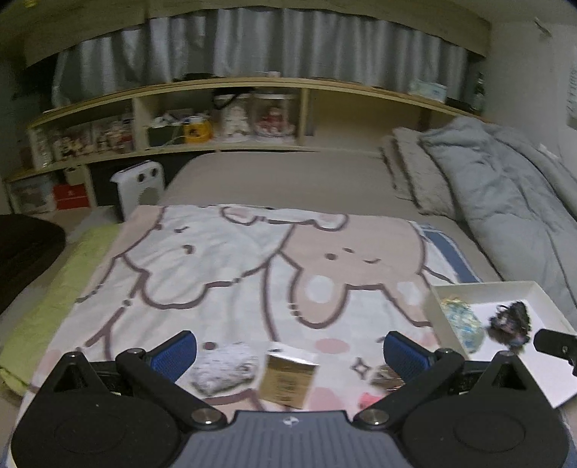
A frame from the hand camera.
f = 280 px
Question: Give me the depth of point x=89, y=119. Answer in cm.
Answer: It's 112.2 centimetres away.

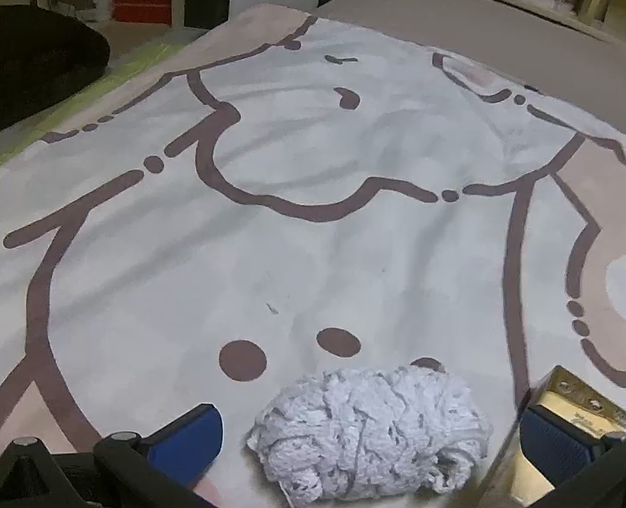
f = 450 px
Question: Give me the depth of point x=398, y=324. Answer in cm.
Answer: It's 21.1 centimetres away.

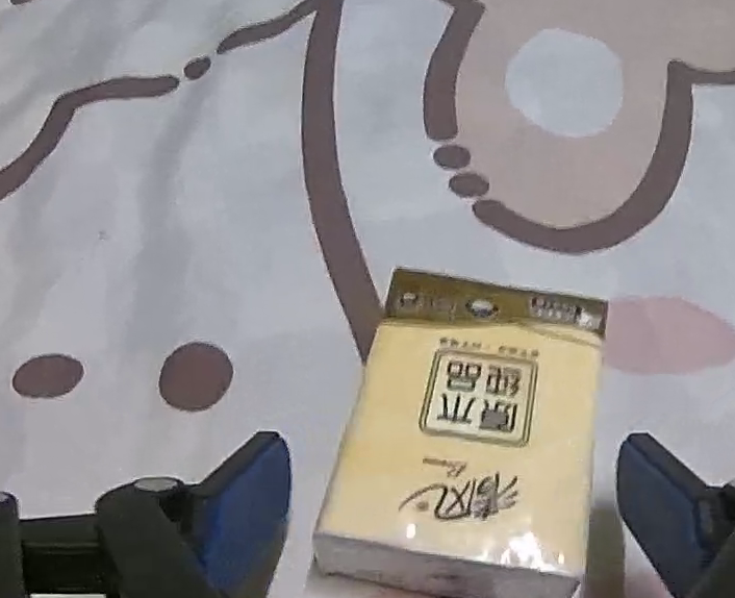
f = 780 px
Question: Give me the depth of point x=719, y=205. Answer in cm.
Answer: It's 23.6 centimetres away.

